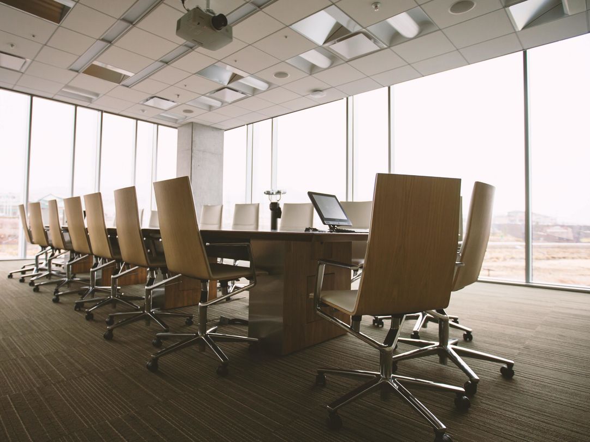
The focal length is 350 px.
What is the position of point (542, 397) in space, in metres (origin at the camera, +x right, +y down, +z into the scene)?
(1.26, 0.91, 1.92)

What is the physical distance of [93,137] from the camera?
25.5ft

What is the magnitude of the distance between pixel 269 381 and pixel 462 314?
2.59 m

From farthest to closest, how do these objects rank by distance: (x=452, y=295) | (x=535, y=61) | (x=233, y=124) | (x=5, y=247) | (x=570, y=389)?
(x=233, y=124) > (x=5, y=247) > (x=535, y=61) > (x=452, y=295) > (x=570, y=389)

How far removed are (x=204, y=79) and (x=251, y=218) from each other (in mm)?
3026

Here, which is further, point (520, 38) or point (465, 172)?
point (465, 172)

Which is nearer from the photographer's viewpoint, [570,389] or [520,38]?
[570,389]

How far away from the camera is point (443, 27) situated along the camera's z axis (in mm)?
4626

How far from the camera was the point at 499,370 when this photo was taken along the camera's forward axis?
2269 millimetres

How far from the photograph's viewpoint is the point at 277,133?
332 inches

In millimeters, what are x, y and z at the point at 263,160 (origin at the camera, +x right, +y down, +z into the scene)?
(-827, -1507, 8632)

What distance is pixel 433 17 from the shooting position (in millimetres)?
4425

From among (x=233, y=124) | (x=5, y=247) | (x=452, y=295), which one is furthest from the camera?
(x=233, y=124)

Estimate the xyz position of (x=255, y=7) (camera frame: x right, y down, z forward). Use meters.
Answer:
(-0.49, -2.58, 4.16)

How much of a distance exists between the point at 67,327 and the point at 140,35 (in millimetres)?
3972

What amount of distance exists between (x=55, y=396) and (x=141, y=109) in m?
7.30

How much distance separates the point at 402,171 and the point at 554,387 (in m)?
4.75

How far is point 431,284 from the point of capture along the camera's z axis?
5.08 ft

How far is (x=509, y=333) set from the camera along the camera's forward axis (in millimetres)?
3075

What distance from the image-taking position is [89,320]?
9.61ft

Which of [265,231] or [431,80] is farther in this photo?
[431,80]

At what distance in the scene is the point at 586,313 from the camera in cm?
385

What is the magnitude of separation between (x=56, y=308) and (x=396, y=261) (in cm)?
340
